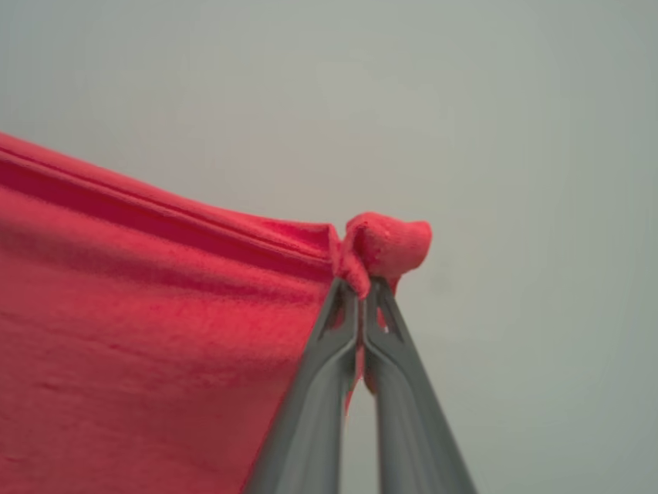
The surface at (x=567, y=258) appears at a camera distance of 38.1cm.
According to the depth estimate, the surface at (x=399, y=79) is 39.6cm from the camera.
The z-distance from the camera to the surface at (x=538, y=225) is 38.9cm.
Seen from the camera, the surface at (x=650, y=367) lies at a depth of 35.6cm.
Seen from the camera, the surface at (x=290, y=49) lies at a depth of 38.7cm.
